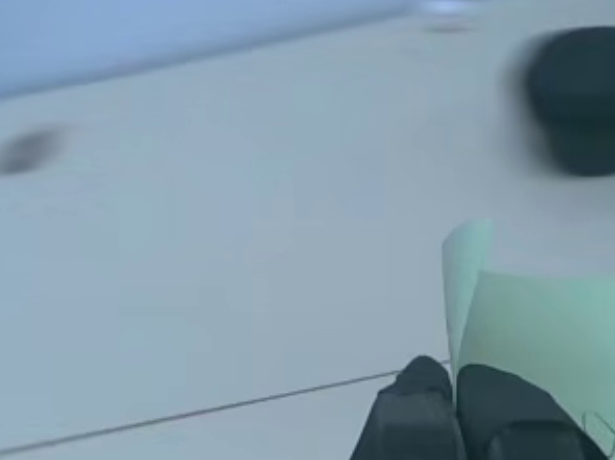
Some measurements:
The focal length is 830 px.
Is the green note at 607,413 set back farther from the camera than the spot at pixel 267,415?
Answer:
no
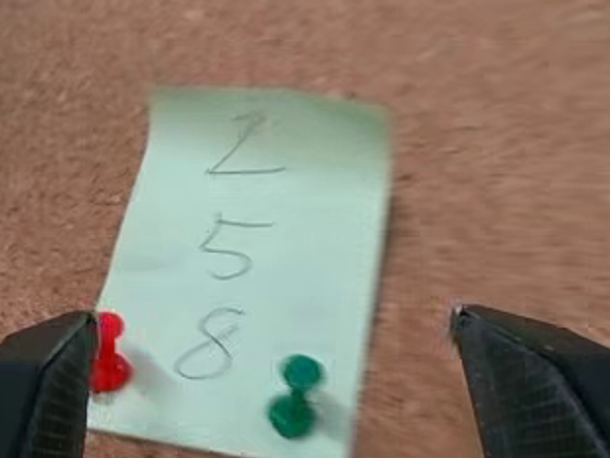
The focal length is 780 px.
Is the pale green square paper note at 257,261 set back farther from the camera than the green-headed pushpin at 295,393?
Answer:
yes
